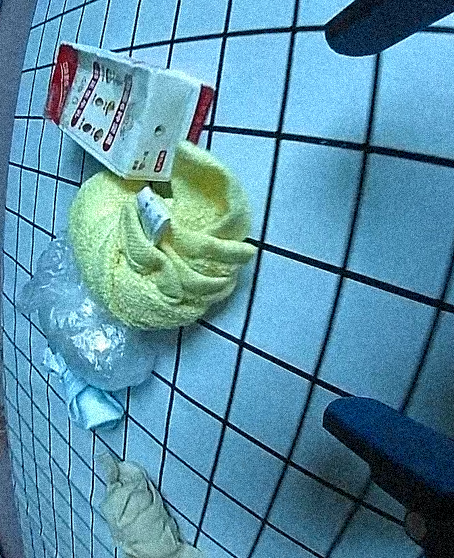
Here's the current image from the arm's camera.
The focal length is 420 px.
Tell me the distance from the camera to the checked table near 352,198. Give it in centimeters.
14.3 cm.

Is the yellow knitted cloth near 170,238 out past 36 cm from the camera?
No.

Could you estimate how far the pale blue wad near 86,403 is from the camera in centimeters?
23.7 cm.

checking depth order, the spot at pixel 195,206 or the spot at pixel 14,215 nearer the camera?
The spot at pixel 195,206.

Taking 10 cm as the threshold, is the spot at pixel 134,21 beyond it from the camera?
Yes.

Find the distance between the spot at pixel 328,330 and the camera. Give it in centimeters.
15.6 cm.

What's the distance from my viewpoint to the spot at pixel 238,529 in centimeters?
20.3 cm.

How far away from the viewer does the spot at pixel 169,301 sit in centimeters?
16.0 cm.

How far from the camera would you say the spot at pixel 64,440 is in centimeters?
33.8 cm.

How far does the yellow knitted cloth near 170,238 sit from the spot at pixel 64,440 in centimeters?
28.0 cm.

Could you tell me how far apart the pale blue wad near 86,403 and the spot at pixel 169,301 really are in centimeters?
12.1 cm.

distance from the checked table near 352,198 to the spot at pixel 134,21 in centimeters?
17.6 cm.

